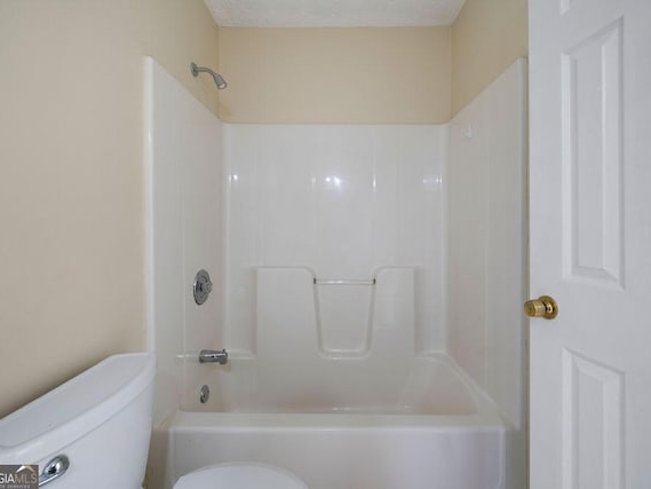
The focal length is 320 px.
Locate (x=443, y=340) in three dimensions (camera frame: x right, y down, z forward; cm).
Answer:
(67, 55, 180)

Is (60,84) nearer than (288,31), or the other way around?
(60,84)

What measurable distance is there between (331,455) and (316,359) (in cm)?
78

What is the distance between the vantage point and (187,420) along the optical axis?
1.08 metres

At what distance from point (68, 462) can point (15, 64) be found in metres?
0.71

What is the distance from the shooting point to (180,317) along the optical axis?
128 centimetres

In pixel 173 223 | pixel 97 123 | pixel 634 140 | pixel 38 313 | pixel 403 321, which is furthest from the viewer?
pixel 403 321

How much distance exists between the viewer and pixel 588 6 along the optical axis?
0.61 metres

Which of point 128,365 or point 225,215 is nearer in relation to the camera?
point 128,365

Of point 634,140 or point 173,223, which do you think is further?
point 173,223

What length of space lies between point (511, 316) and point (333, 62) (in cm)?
159

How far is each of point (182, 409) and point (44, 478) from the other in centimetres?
87

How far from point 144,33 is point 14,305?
91 cm

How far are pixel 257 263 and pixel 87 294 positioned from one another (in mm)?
1084

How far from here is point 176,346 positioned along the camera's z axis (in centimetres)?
125

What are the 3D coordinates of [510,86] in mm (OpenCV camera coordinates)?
(644, -549, 1094)

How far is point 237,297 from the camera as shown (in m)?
1.86

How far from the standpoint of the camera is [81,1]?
2.56 ft

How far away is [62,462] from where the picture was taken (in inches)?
19.4

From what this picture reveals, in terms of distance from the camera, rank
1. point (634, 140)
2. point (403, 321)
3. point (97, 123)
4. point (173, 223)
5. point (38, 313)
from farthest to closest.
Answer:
point (403, 321)
point (173, 223)
point (97, 123)
point (38, 313)
point (634, 140)

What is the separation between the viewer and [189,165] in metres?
1.39

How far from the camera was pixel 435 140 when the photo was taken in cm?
182

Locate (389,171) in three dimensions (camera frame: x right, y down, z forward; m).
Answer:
(0.37, -0.42, 1.84)
